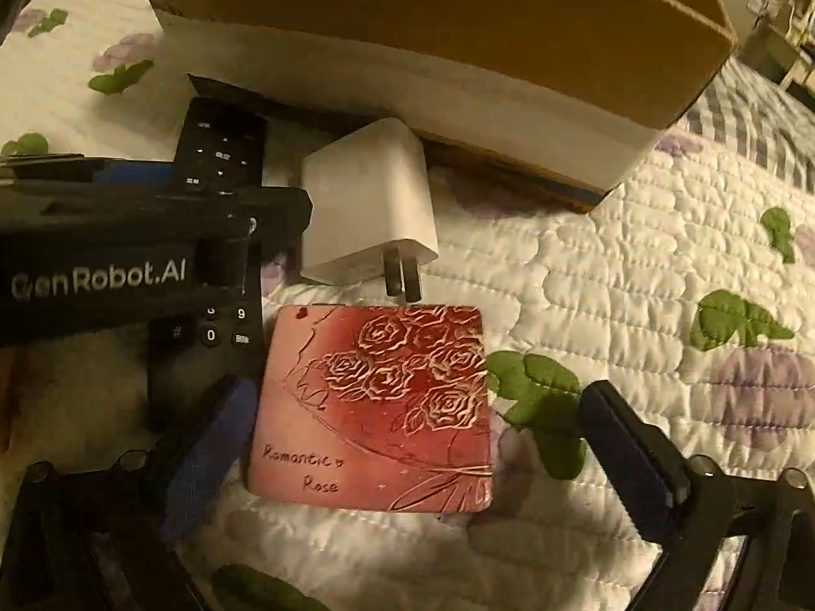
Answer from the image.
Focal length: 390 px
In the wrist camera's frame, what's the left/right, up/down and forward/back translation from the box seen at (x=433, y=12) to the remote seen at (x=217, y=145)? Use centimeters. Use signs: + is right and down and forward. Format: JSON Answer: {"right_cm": -8.8, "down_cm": 1.8, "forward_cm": 5.3}
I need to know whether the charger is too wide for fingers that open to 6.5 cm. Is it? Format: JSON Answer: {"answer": false}
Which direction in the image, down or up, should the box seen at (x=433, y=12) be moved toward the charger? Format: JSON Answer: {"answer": "down"}
